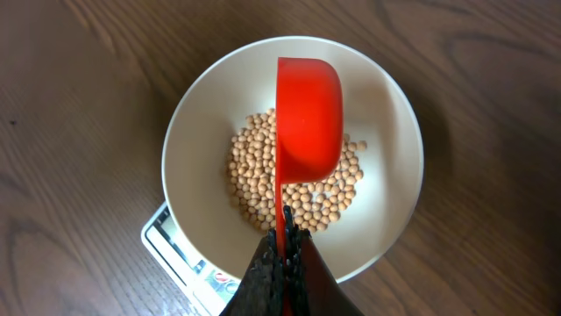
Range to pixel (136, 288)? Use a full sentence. The distance between the lens and pixel (136, 288) is 10.8 in.
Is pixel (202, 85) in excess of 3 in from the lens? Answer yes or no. Yes
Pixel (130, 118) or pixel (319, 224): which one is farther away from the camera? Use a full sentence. Comparing pixel (130, 118) with pixel (319, 224), the object at greater depth is pixel (130, 118).
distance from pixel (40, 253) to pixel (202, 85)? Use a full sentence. The straight-line distance between pixel (40, 253) and pixel (202, 85) is 10.5 in.
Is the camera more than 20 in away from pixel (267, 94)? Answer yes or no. No
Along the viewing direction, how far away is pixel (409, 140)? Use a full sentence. Relative to the camera, pixel (409, 140) sits at a depth of 6.9 in.
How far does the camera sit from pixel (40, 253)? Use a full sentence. Pixel (40, 253) has a depth from the camera of 11.8 in.
